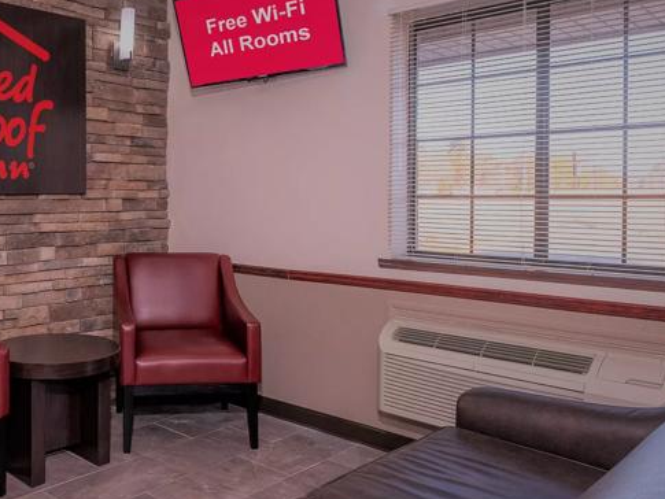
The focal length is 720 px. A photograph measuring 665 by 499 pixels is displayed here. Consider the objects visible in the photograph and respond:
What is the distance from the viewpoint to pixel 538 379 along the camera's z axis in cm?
314

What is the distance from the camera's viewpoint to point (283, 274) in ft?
13.7

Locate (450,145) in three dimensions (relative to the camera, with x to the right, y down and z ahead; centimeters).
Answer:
(55, -50, 359)

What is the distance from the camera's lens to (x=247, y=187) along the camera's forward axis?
170 inches

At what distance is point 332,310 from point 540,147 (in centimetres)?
136

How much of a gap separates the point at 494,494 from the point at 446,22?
2360 mm

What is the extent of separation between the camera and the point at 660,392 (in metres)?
2.87

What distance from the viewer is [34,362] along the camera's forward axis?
300cm

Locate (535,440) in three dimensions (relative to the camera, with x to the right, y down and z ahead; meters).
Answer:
(0.61, 0.59, 2.34)

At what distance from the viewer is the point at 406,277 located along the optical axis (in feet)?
12.0

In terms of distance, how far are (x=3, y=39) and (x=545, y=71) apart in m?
2.73

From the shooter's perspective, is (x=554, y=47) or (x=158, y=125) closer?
(x=554, y=47)

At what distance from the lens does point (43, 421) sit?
3.13 m

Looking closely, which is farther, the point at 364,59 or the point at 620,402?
the point at 364,59

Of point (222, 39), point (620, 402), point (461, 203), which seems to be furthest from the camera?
point (222, 39)

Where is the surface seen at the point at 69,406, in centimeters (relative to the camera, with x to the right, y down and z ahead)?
(-132, 79, 345)

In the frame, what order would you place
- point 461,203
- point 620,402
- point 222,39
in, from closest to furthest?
1. point 620,402
2. point 461,203
3. point 222,39

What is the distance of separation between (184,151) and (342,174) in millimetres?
1320

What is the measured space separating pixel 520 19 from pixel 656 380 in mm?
1625

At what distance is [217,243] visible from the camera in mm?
4549

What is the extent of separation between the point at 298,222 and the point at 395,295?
763mm

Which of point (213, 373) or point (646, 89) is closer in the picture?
point (646, 89)

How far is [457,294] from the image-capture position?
3480 mm
